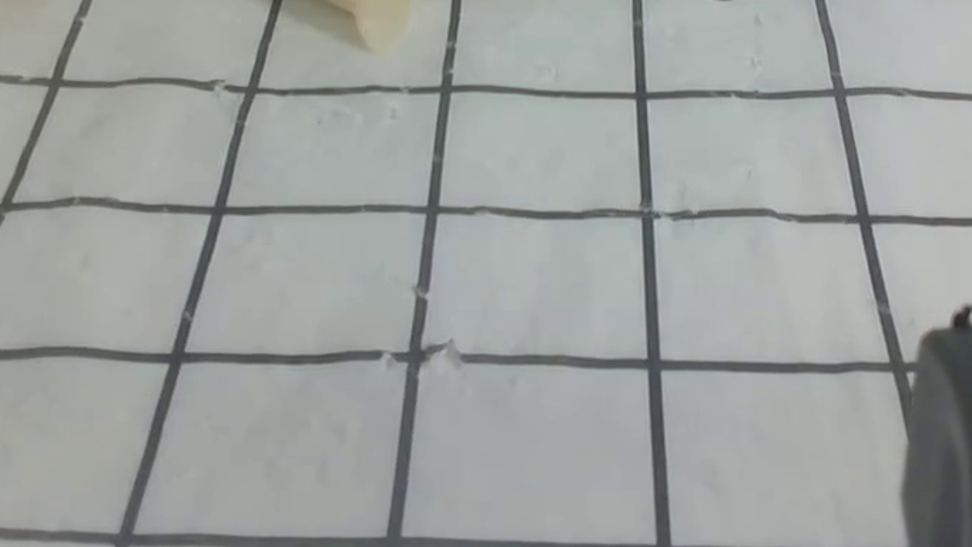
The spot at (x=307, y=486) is zero centimetres above the table.
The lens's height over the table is twenty-two centimetres.
